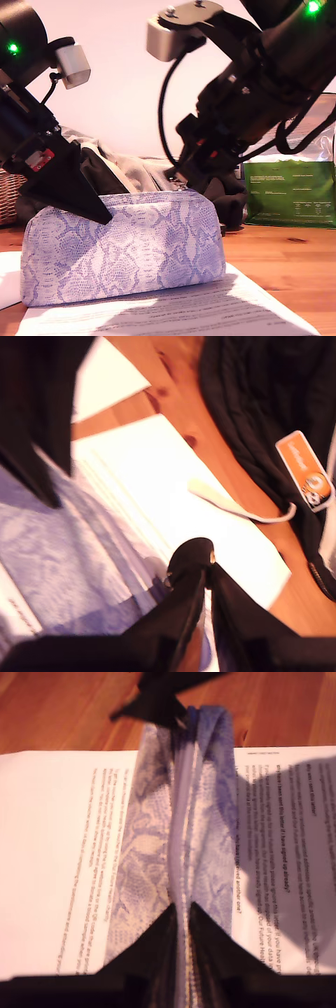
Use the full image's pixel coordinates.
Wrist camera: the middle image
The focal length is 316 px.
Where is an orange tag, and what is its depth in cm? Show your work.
Position in the image: (306, 473)
Edge pixels: (286, 436), (326, 506)
Size in the image = √((326 - 286)² + (506 - 436)²) = 81 px
True size ≈ 10.4 cm
Depth = focal length · true size / size in the image = 316 · 10.4 / 81 = 40.6 cm
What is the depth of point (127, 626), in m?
0.214
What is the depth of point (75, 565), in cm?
21.6
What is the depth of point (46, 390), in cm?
12.9
